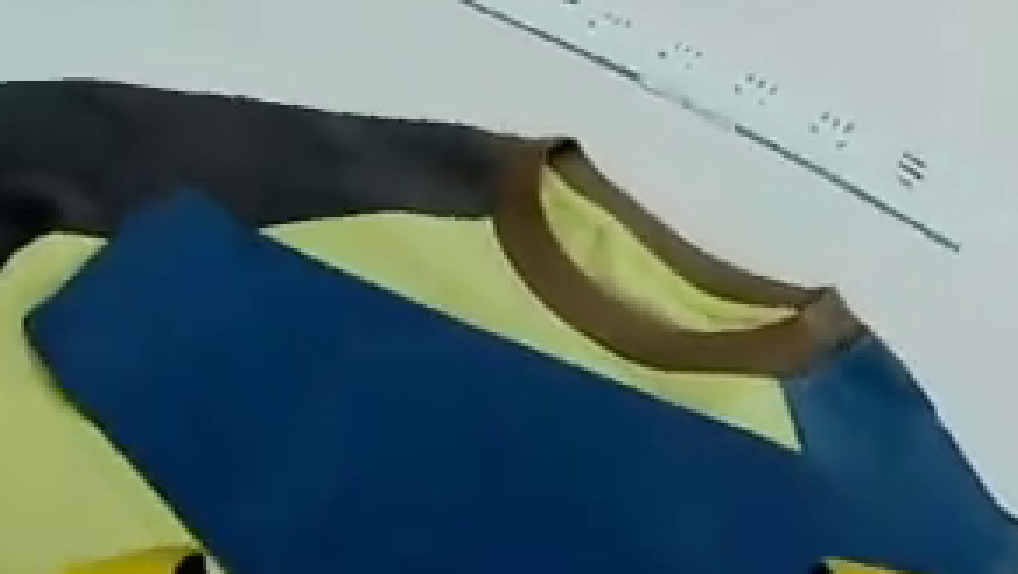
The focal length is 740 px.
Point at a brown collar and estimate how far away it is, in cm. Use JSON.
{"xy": [778, 348], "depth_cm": 22.4}
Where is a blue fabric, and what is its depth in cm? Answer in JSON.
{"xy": [536, 565], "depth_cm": 16.7}
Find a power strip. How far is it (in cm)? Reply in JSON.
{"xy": [785, 113], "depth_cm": 32.4}
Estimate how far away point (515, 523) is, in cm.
17.4
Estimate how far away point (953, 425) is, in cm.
20.9
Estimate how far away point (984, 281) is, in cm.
25.3
